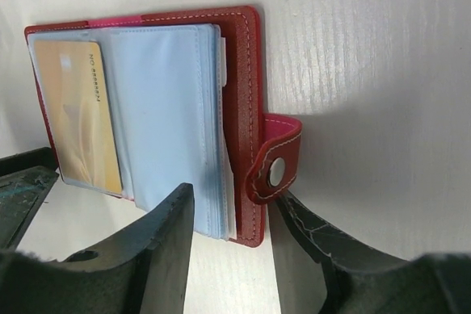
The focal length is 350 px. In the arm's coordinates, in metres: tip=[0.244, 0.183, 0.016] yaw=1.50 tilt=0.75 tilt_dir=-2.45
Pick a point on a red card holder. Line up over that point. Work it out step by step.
Red card holder: at (275, 146)
Where the gripper would land: (233, 186)
Gap right in the image ~ 0.023 m
Gap up in the image ~ 0.027 m
Image right, in the arm's axes = (cos(yaw), sin(yaw)) = (cos(1.50), sin(1.50)) = (0.071, 0.997)
Image up, in the arm's axes = (-sin(yaw), cos(yaw)) = (-0.997, 0.071)
Move = gap right * image right + gap up * image up = 0.023 * (0.071, 0.997) + 0.027 * (-0.997, 0.071) = (-0.025, 0.025) m
Goal = tip + move = (0.244, 0.183) + (-0.025, 0.025) = (0.219, 0.208) m
Length of the move = sqrt((-0.025)**2 + 0.025**2) = 0.035 m
Lined up before the move (within 0.02 m)? 0.035 >= 0.02, so no
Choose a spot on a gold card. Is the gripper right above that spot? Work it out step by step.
Gold card: at (68, 61)
Where the gripper would land: (233, 186)
Gap right in the image ~ -0.104 m
Gap up in the image ~ 0.047 m
Image right, in the arm's axes = (cos(yaw), sin(yaw)) = (cos(1.50), sin(1.50)) = (0.071, 0.997)
Image up, in the arm's axes = (-sin(yaw), cos(yaw)) = (-0.997, 0.071)
Move = gap right * image right + gap up * image up = -0.104 * (0.071, 0.997) + 0.047 * (-0.997, 0.071) = (-0.054, -0.100) m
Goal = tip + move = (0.244, 0.183) + (-0.054, -0.100) = (0.190, 0.083) m
Length of the move = sqrt((-0.054)**2 + (-0.100)**2) = 0.114 m
Lined up (within 0.02 m)? 0.114 >= 0.02, so no
